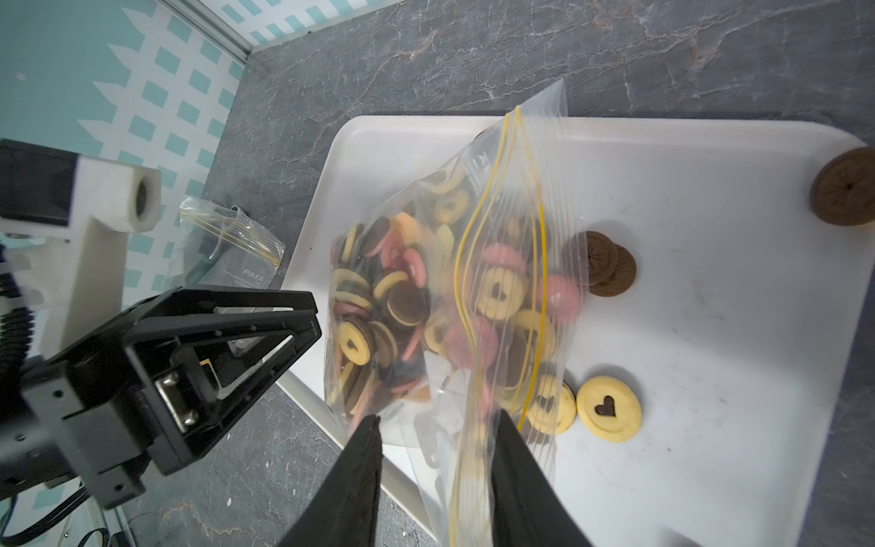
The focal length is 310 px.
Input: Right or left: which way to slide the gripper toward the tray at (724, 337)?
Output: right
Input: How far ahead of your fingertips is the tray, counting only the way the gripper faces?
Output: around 6.1 cm
